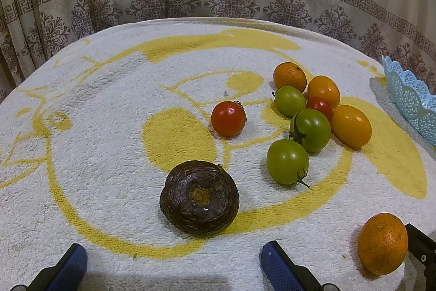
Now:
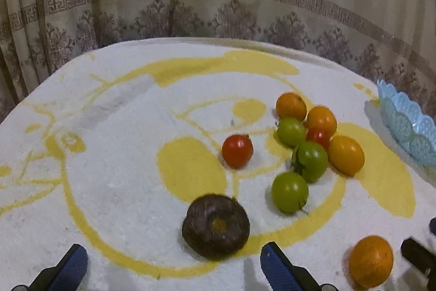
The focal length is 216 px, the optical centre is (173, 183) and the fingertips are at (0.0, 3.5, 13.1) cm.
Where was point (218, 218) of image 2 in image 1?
[199, 187]
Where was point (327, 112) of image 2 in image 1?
[329, 82]
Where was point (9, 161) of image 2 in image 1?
out of view
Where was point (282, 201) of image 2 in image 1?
[278, 171]
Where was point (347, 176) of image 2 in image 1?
[353, 149]
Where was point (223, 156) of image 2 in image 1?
[213, 125]
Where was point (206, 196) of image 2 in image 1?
[187, 163]
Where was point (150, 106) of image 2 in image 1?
[139, 82]
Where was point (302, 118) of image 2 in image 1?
[302, 89]
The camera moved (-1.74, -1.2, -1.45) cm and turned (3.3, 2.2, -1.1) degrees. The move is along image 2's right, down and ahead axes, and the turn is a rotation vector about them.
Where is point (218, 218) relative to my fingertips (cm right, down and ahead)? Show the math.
Same point in image 1: (199, 187)
Lens distortion: small
Without the rotation = (199, 187) rotated by (-3.3, -2.2, 1.1) degrees = (190, 200)
Shift in x = 190 - 218 = -28 px
Pixels from centre = 190 - 173 = 17 px
Depth = (focal length * move right - pixels from centre * move ahead) / shift = (216 * (-1.74) - 17 * (-1.45)) / (-28) = (-375.84 - (-24.65)) / (-28) = -351.19 / (-28) = 12.5 cm
Right of the camera = (x - centre x) * depth / focal length = (218 - 173) * 12.5 / 216 = 2.6 cm
Down from the camera = (y - centre y) * depth / focal length = (218 - 183) * 12.5 / 216 = 2.0 cm
From the fingertips = (right, down, depth) - fingertips = (2.6, 2.0, 12.5) - (0.0, 3.5, 13.1) = (2.6, -1.5, -0.6) cm
Would closing now pinch that exact spot? maybe
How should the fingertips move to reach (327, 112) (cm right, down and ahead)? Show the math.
Same point in image 1: (329, 82)
Lens distortion: too large to triangulate
Depth by eye ≈ 19.1 cm
Right of the camera ≈ 17.7 cm
Down from the camera ≈ -8.2 cm
From the fingertips = (right, down, depth) - fingertips = (17.7, -8.2, 19.1) - (0.0, 3.5, 13.1) = (17.7, -11.7, 6.0) cm
Would closing now pinch that exact spot? no
